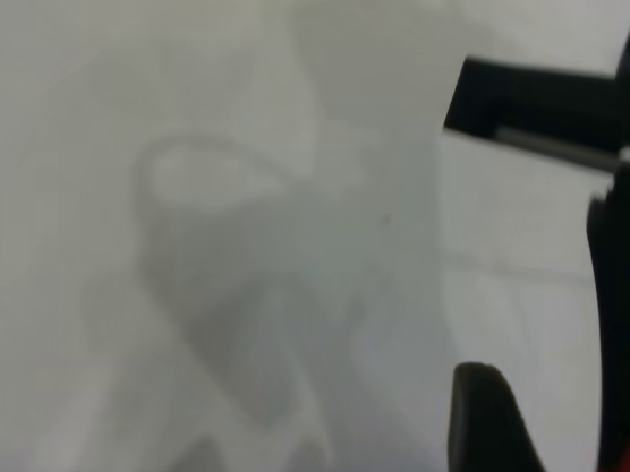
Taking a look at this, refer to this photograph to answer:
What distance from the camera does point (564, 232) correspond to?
35.3cm

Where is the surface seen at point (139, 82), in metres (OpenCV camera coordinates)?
(-0.069, -0.061, 0.280)

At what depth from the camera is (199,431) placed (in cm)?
23.2

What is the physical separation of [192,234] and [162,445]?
77mm

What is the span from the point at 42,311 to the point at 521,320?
20.5 cm

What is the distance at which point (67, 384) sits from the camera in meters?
0.223

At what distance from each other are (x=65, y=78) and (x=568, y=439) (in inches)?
10.05

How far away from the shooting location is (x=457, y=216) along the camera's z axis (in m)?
0.328

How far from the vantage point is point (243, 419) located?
24.0 cm

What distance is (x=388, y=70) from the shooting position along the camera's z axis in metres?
0.345

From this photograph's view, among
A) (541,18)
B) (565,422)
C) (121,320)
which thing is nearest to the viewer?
(121,320)

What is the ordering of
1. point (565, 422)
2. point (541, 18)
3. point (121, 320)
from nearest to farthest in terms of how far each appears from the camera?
point (121, 320) < point (565, 422) < point (541, 18)

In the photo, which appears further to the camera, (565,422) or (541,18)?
(541,18)

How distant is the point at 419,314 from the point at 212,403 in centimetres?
10.1

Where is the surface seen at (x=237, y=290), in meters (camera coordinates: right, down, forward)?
(-0.029, 0.021, 0.261)

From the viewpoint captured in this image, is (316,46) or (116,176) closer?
(116,176)

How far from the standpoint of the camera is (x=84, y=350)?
0.229 m

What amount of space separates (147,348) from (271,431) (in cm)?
5.2

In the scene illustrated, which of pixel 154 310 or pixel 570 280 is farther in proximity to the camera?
pixel 570 280

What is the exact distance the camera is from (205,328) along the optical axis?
0.819 feet

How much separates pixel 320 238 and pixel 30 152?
113mm

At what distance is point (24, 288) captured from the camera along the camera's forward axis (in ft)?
0.759

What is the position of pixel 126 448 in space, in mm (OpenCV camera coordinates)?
(-60, 68, 222)
